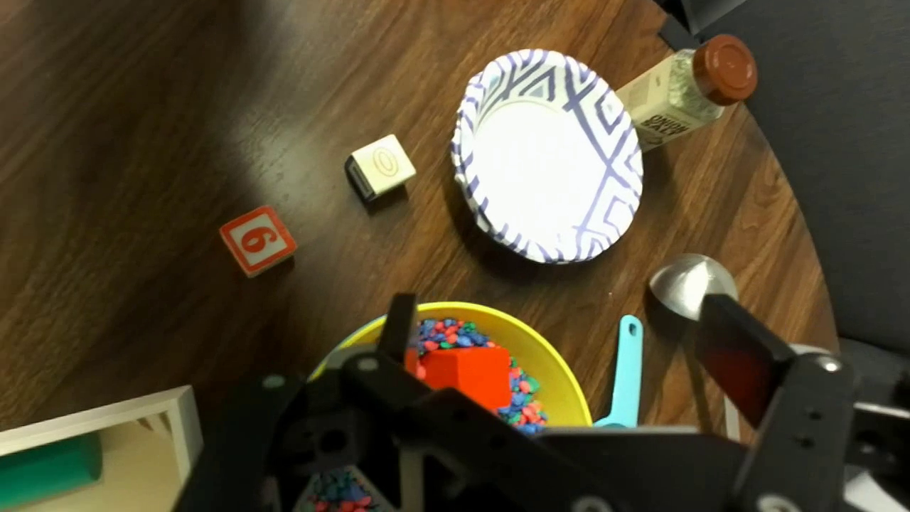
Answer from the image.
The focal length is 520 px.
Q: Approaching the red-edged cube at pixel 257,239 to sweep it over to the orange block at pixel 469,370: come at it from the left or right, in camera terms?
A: left
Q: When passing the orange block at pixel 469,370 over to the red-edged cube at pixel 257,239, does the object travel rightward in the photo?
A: no
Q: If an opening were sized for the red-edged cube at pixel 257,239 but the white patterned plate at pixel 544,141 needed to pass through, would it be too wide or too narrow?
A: too narrow
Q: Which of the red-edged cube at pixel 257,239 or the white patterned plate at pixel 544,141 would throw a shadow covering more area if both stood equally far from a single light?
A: the white patterned plate
